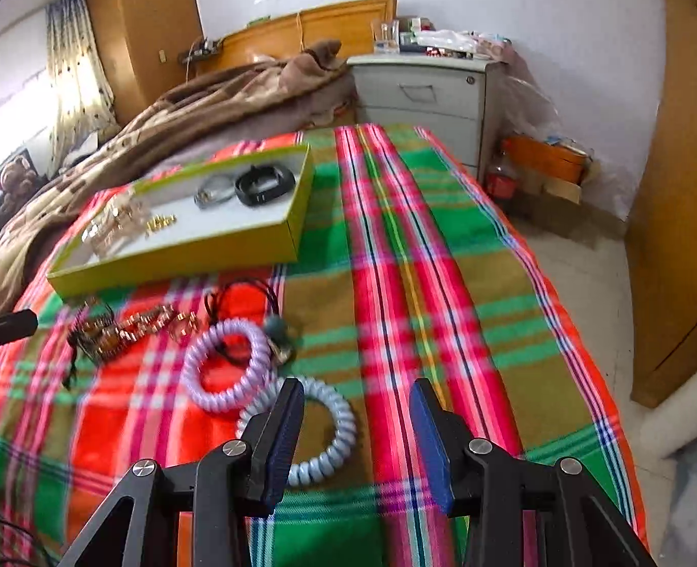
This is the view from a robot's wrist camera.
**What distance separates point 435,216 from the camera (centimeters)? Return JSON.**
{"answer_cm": 22.7}

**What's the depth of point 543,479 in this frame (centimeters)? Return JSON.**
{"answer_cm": 5.9}

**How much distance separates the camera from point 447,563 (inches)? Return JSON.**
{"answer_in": 3.0}

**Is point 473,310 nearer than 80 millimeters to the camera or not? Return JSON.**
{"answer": false}

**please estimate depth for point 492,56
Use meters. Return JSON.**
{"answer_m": 0.731}

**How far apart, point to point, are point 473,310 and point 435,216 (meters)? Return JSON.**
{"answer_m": 0.092}

